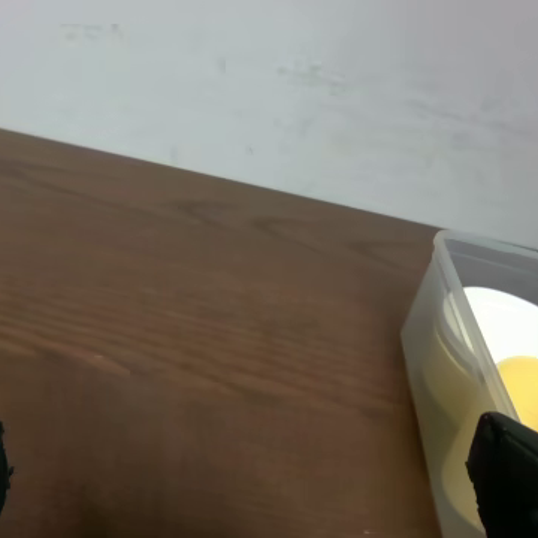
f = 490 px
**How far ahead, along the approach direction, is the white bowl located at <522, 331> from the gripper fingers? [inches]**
Approximately 9.7 inches.

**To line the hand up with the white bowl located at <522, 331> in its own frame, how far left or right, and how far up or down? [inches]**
9.0 inches right; 5.3 inches down.

